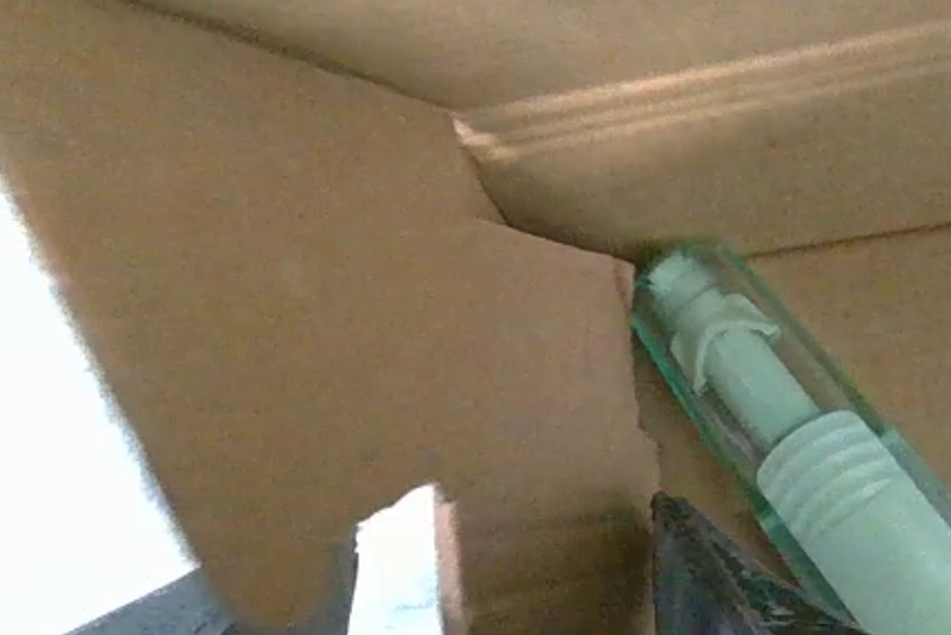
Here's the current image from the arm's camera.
Determine how far the end effector tips are from the bottle at [883, 546]. No need to be exact.
57 mm
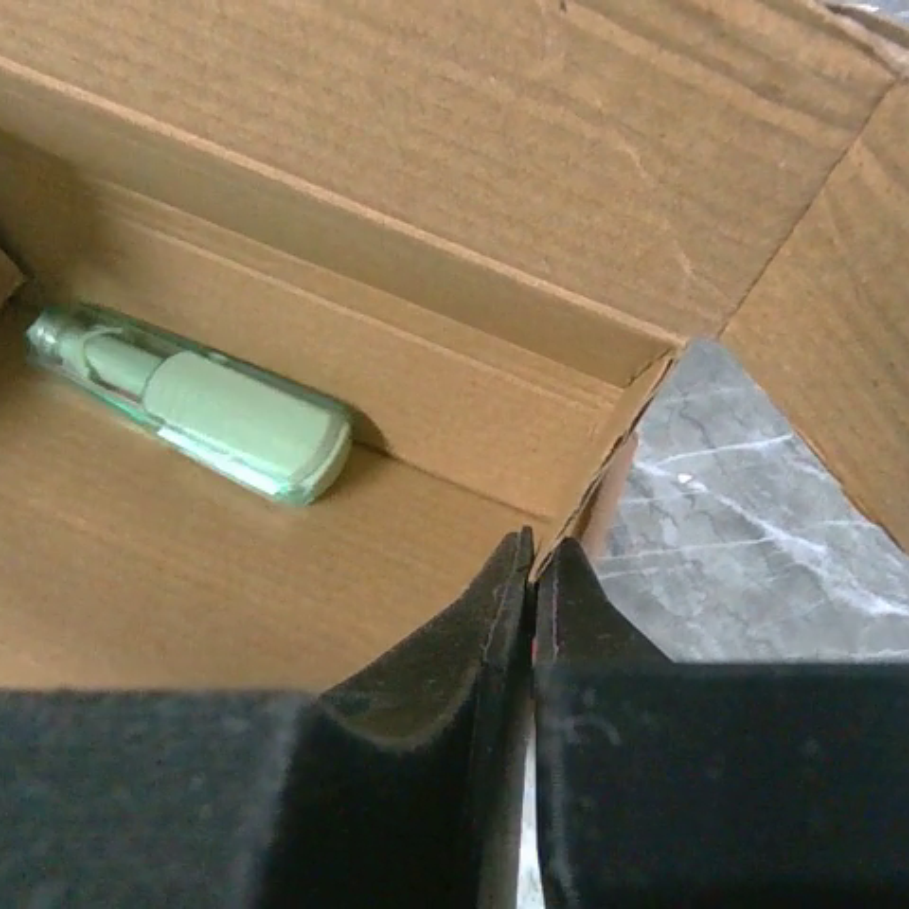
Determine how far the end effector tips are from the box at [434, 199]. No need to be exact.
74 mm
